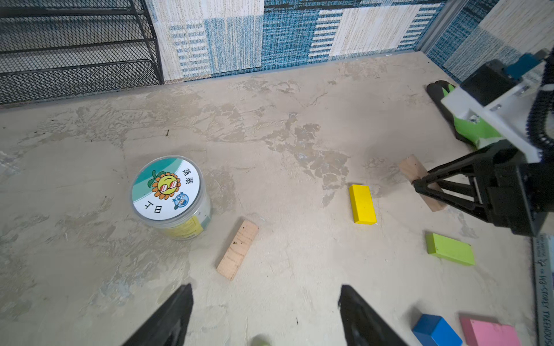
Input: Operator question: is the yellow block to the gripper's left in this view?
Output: No
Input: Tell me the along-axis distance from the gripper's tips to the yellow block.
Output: 21.1 centimeters
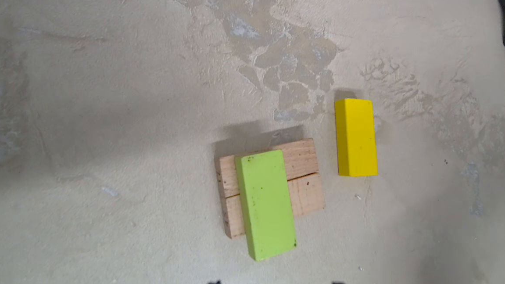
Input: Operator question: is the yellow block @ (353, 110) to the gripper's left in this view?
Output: No
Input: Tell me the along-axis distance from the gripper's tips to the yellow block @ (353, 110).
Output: 15.8 centimeters
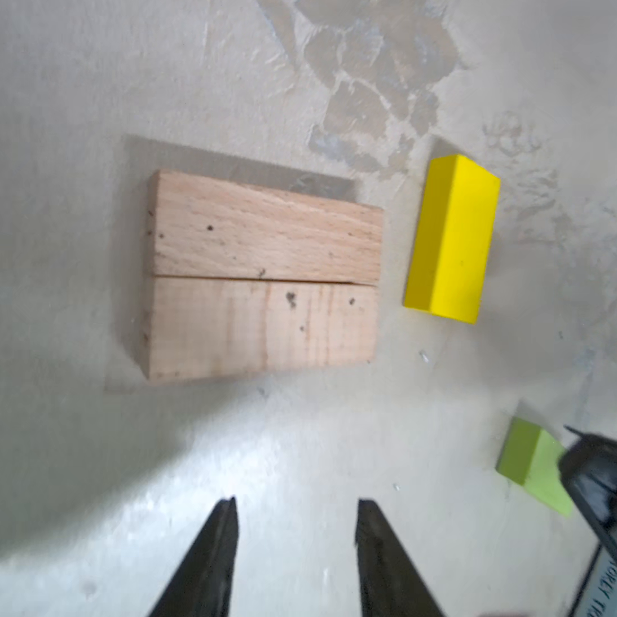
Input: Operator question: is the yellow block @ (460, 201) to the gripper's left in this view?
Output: No
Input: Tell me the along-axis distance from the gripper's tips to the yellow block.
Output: 8.5 centimeters
